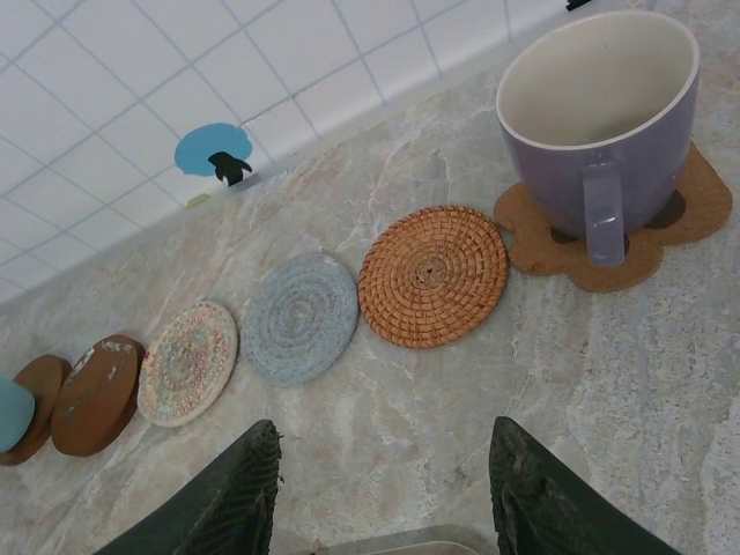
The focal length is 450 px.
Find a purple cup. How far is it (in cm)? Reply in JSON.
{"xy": [601, 128], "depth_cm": 27.8}
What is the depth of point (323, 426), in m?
0.295
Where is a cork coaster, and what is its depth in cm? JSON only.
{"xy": [694, 202], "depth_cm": 24.6}
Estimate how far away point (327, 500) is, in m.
0.269
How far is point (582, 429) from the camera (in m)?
0.226
